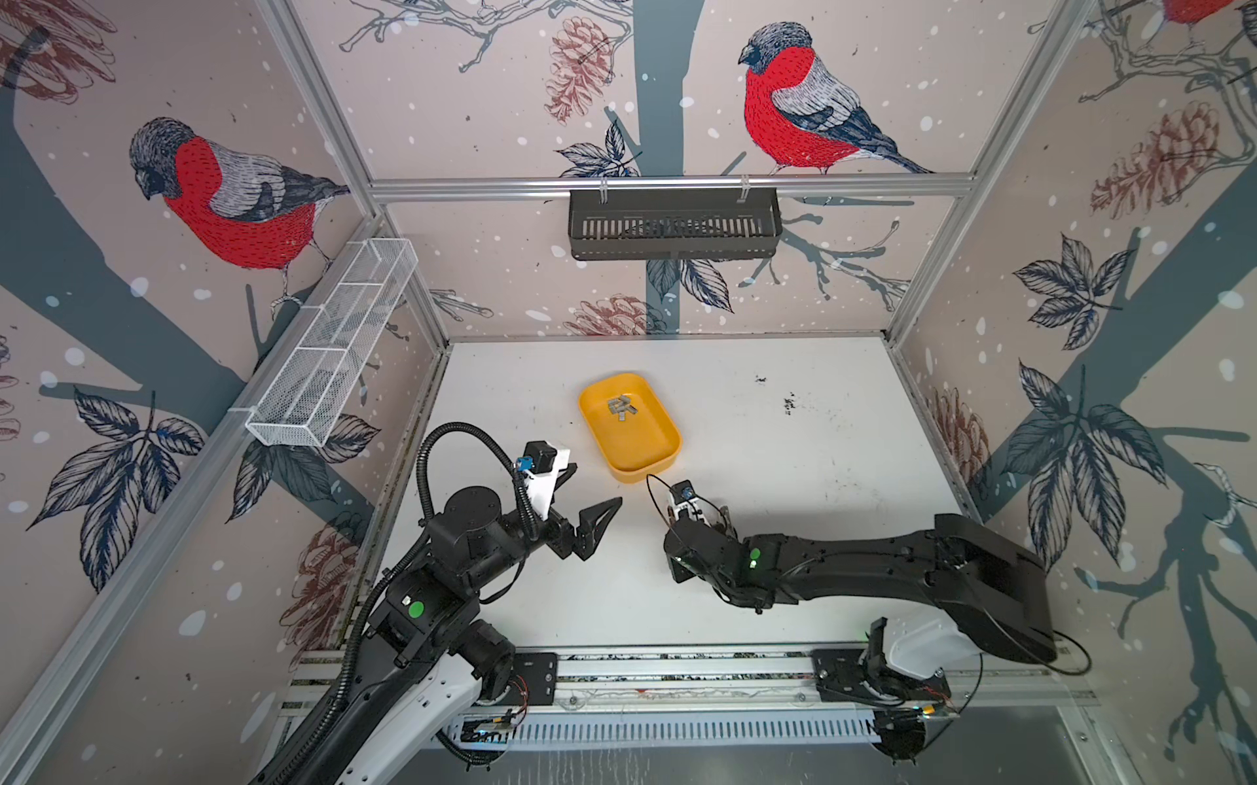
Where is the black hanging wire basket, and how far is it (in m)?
(746, 223), 0.952 m
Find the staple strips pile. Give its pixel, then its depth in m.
(622, 404), 1.094 m
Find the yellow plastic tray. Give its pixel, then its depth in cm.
(638, 441), 103.5 cm
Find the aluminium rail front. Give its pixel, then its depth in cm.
(751, 681), 75.9 cm
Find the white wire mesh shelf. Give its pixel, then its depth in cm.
(300, 405), 71.1 cm
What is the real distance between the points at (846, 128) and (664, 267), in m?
0.458
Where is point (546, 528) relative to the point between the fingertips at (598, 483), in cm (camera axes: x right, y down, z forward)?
-5.5, 3.6, -8.6
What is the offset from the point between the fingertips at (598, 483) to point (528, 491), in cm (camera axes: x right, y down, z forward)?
-7.3, -1.4, -10.3
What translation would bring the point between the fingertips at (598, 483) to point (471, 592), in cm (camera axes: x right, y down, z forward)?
-12.1, 8.0, -16.1
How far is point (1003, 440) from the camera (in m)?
0.886
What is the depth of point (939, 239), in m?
1.042
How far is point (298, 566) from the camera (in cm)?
78.0
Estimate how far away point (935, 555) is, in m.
0.465
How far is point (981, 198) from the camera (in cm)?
94.5
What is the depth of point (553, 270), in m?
1.130
